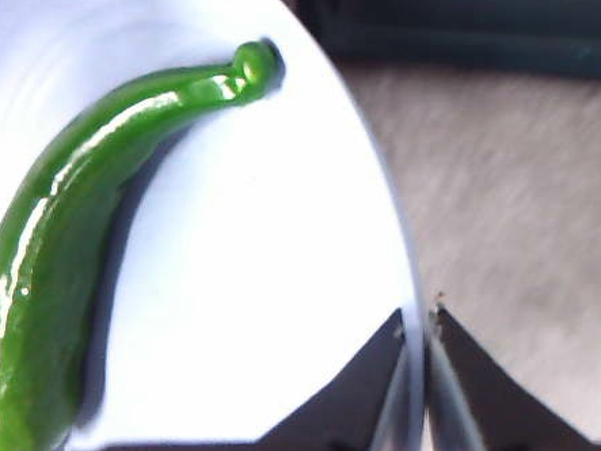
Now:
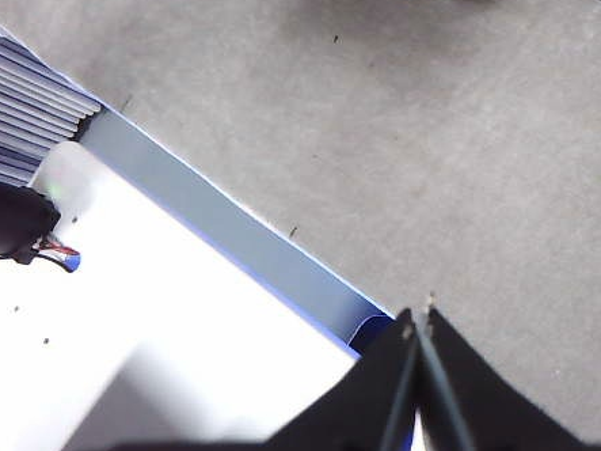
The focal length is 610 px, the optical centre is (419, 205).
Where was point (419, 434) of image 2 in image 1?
moved
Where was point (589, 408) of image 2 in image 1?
out of view
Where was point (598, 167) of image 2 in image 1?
hidden
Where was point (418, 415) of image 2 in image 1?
on the gripper
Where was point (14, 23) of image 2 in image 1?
out of view
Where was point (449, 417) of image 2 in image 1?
on the gripper
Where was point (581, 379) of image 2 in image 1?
out of view
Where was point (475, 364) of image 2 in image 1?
on the gripper
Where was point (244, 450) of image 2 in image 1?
on the gripper
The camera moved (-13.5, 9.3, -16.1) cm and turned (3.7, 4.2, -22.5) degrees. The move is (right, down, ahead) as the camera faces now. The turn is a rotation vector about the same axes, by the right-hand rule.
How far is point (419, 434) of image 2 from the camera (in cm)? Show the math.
In image 1: it moved, so can't triangulate
Estimated depth ≈ 12.0 cm
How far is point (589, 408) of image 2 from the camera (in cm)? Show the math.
In image 1: out of view, so can't triangulate
Estimated depth ≈ 35.9 cm
